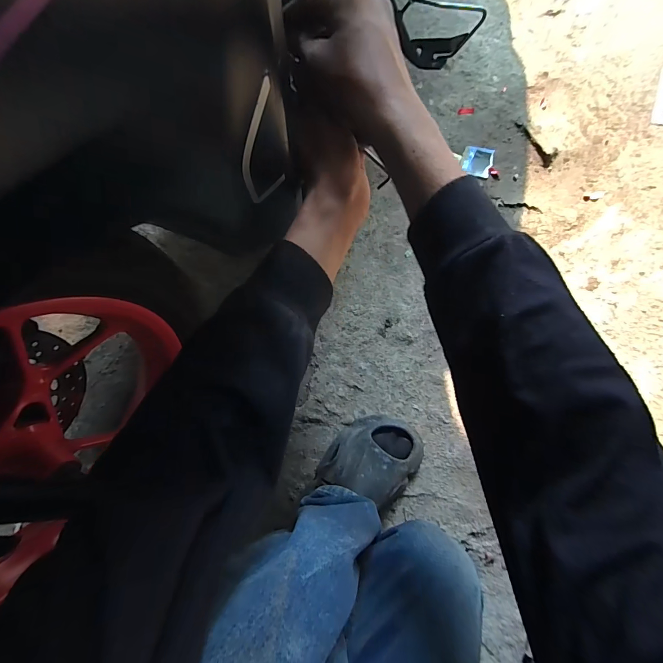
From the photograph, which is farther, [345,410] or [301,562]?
[345,410]

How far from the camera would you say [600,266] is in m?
0.51

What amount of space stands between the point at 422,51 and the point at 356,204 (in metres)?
0.37

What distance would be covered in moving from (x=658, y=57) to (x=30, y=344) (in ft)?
3.09

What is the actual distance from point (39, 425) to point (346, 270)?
1.489 ft

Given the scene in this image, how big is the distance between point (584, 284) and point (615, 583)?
0.48 meters

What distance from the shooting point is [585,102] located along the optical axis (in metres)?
0.52

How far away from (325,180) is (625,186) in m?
0.52

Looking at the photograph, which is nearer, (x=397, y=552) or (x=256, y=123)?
(x=256, y=123)

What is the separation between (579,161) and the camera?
20.50 inches

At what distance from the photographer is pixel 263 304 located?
23.4 cm

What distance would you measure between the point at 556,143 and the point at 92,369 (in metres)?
0.88

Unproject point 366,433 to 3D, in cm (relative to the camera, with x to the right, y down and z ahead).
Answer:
(5.3, 15.8, 52.0)

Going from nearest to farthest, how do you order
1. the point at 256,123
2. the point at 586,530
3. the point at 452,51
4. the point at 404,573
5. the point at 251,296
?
the point at 586,530 → the point at 256,123 → the point at 251,296 → the point at 404,573 → the point at 452,51

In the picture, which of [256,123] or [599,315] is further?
[599,315]

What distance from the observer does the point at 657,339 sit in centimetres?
48.9

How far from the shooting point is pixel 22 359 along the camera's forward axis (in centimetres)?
33.0

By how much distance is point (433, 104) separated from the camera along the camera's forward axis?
568 mm

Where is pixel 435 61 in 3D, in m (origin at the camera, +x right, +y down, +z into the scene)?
(0.148, -0.383, 0.478)

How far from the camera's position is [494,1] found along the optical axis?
54.4 cm

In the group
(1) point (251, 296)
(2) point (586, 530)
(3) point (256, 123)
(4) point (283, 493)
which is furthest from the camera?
(4) point (283, 493)

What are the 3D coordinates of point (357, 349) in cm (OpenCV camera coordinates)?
(4.3, 3.1, 56.5)

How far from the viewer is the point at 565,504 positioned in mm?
172
